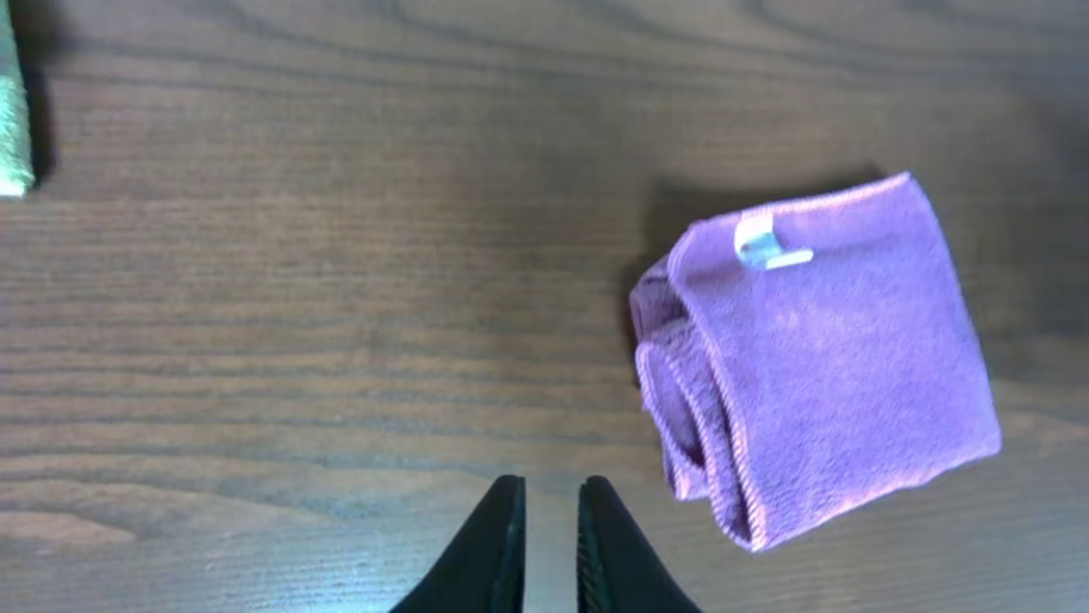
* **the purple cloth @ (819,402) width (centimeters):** 14.3
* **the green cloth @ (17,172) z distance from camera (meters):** 0.224
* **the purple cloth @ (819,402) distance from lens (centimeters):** 21.3
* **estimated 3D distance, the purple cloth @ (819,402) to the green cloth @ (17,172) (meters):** 0.335
